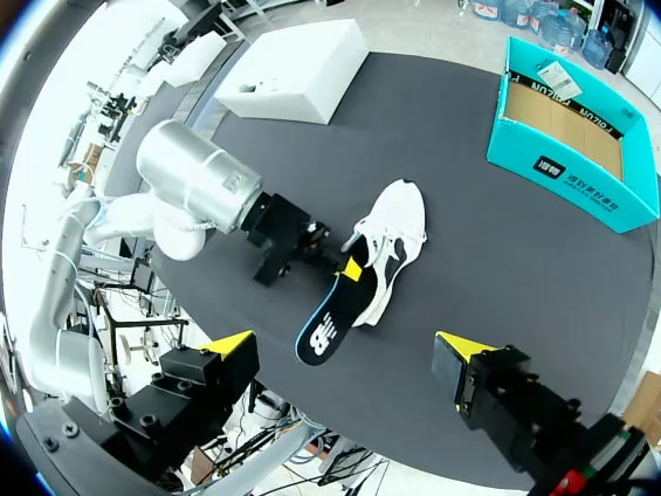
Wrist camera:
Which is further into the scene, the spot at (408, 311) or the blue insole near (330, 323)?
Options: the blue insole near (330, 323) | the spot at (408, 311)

the spot at (408, 311)

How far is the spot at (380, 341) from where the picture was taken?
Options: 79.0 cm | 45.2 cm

45.2 cm

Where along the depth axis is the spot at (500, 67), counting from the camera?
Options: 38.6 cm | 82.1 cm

38.6 cm

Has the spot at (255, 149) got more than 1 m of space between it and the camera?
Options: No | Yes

No

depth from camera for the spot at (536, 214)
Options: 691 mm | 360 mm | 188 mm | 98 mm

360 mm

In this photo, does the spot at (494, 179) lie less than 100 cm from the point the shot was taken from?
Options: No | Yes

Yes

